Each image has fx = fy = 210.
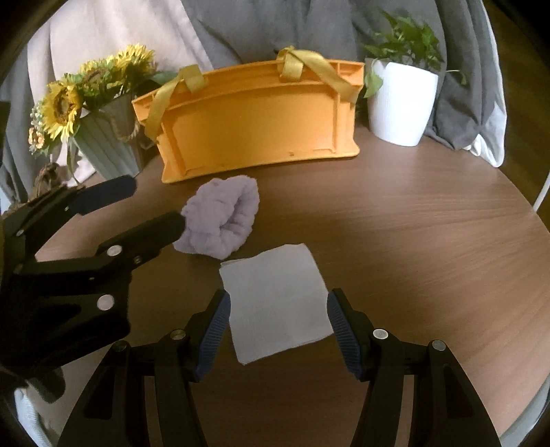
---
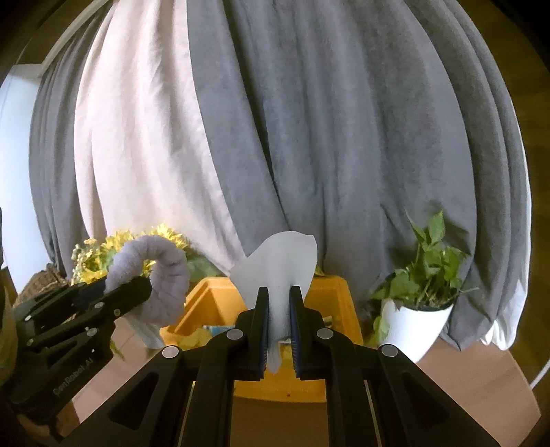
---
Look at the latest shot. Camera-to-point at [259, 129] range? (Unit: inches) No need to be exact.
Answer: Along the camera's viewing axis, the point at [259, 129] is 14 in out.
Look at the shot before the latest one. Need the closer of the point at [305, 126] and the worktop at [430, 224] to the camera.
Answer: Of the two, the point at [305, 126] and the worktop at [430, 224], the one nearest the camera is the worktop at [430, 224].
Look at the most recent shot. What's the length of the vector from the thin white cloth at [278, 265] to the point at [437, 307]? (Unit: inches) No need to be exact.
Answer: The distance separating the thin white cloth at [278, 265] and the point at [437, 307] is roughly 11 in.
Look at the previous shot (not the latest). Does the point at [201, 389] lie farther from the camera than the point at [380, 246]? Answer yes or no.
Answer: no
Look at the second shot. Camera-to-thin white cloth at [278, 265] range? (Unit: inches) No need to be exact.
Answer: Measured from the camera, the thin white cloth at [278, 265] is 6 in away.
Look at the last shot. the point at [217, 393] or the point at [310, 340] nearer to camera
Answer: Depth-wise, of the point at [217, 393] and the point at [310, 340], the nearer is the point at [217, 393].
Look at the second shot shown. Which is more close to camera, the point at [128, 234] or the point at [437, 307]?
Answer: Checking the point at [128, 234] against the point at [437, 307], the one with less depth is the point at [437, 307].
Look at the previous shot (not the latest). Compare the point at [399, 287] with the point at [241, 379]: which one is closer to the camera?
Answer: Checking the point at [399, 287] against the point at [241, 379], the one with less depth is the point at [241, 379].
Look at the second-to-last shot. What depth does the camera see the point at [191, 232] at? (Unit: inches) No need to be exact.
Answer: The image puts the point at [191, 232] at a depth of 6 in.
